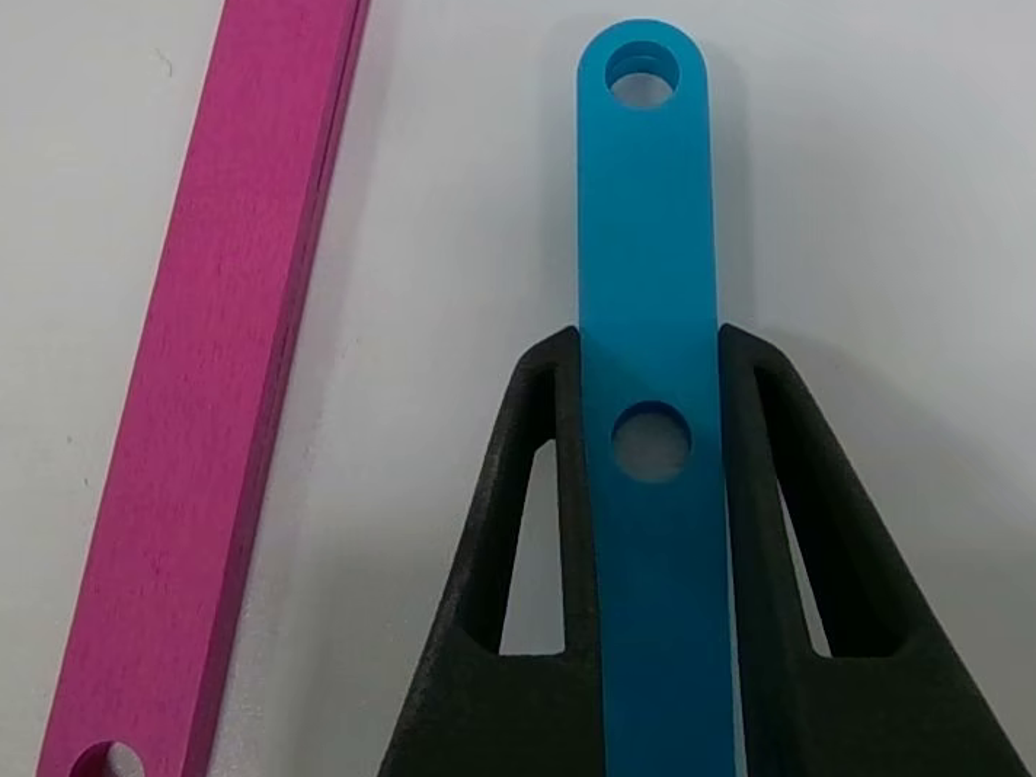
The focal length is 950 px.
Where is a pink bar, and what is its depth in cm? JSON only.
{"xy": [272, 86], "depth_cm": 12.9}
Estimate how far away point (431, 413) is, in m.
0.120
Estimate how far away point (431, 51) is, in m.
0.131
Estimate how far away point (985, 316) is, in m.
0.119
